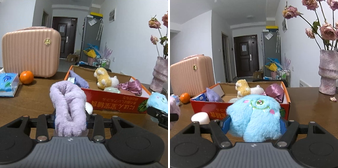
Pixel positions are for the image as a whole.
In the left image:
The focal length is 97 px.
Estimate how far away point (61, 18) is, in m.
3.720
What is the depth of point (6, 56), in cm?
39.0
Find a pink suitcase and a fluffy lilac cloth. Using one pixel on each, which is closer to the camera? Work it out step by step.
Pink suitcase: pixel (31, 53), depth ≈ 39.4 cm
Fluffy lilac cloth: pixel (70, 107), depth ≈ 12.1 cm
Compare the depths: 12.1 < 39.4
Closer to the camera: fluffy lilac cloth
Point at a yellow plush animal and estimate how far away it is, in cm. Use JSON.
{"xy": [103, 78], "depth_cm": 39.1}
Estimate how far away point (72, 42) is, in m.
4.286
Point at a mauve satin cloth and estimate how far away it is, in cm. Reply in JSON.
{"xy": [132, 86], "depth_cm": 33.8}
